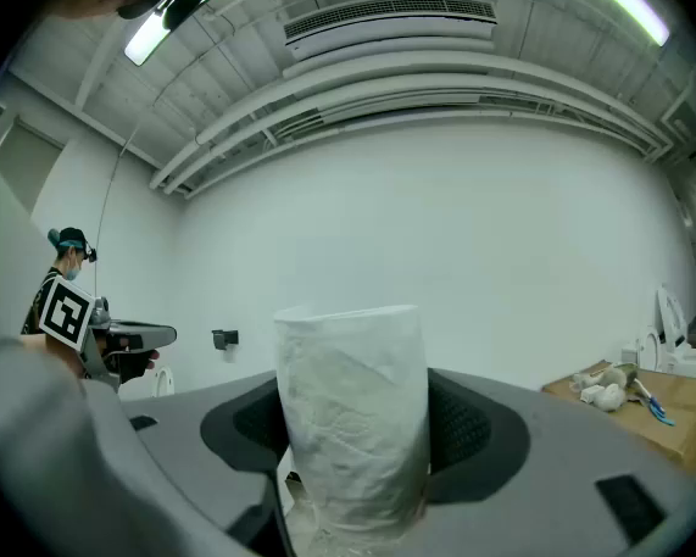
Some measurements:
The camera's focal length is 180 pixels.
Depth-wise, of the roll at (351, 421) and point (285, 162), the nearer is the roll at (351, 421).
Depth-wise, of point (202, 377) and point (221, 176), the nearer is point (202, 377).
Point (499, 177) sits 35 inches from the camera.
The actual distance between point (221, 176) and the roll at (351, 421) is close to 88 inches.
